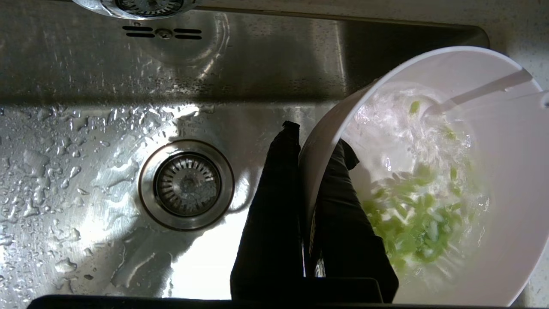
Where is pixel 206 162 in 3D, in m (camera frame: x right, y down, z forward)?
(-0.090, 0.006, 0.366)

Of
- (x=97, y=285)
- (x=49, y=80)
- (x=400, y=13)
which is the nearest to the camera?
(x=400, y=13)

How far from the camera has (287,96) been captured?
0.371m

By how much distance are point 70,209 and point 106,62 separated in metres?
0.192

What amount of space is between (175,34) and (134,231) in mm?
251

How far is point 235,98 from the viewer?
1.179 feet

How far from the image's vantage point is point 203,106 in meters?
0.359

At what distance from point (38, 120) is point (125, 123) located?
87 mm

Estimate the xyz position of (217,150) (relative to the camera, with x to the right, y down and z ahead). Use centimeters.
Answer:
(-7.5, -0.8, 36.7)

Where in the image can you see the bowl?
[506, 180]

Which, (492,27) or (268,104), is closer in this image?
(492,27)

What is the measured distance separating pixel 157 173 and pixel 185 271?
0.132m

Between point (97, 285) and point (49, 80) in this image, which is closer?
point (49, 80)

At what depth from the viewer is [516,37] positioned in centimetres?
20.0

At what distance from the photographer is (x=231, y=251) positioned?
37.8 cm

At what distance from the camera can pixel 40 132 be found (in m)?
0.310

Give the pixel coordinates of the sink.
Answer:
(107, 107)

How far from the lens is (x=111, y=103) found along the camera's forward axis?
32.7cm

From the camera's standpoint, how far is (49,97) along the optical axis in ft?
0.981
